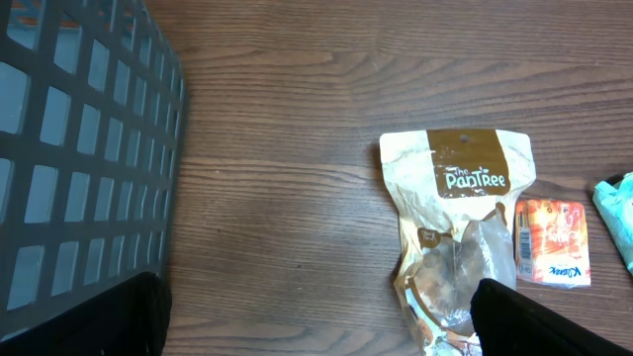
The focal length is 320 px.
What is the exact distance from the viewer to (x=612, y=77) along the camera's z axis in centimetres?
33.6

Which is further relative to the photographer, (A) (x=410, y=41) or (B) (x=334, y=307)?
(A) (x=410, y=41)

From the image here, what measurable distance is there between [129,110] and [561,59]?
0.41 metres

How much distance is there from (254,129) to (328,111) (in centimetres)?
8.0

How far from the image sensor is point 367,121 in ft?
1.10

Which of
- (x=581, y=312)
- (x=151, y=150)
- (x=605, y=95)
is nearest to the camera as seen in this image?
(x=151, y=150)

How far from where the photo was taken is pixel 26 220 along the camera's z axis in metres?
0.14

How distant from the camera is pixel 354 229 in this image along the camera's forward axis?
1.061ft

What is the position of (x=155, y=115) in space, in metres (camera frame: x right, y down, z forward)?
(-0.130, -0.051, 0.256)

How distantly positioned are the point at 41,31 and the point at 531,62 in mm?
407

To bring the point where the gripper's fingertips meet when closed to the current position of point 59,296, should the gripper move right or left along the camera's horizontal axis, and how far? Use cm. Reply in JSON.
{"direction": "left", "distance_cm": 13.1}

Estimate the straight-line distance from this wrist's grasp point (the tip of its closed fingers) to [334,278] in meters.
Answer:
0.23

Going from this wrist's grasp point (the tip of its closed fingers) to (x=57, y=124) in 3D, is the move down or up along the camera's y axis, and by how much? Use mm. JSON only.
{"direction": "up", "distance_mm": 60}

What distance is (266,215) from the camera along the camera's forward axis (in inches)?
12.89

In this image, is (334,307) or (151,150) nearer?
(151,150)

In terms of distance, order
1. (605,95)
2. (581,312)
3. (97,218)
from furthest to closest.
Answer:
(605,95), (581,312), (97,218)

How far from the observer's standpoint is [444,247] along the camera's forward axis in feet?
0.96

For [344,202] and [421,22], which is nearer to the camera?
[344,202]

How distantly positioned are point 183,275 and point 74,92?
21.6 centimetres

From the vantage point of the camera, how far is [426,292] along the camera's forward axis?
0.28 m

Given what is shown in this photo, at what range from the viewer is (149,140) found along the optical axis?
0.25 metres

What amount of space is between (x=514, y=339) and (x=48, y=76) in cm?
19.9

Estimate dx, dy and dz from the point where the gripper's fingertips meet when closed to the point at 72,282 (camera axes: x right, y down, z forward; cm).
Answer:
(-13.1, 2.2, 7.6)

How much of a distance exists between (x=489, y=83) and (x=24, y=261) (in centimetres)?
39.3

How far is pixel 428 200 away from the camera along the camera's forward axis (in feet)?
0.92

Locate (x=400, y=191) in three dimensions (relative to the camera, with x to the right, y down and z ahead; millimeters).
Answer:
(74, 11, 292)

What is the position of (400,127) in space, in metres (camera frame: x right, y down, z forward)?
(0.085, -0.054, 0.335)
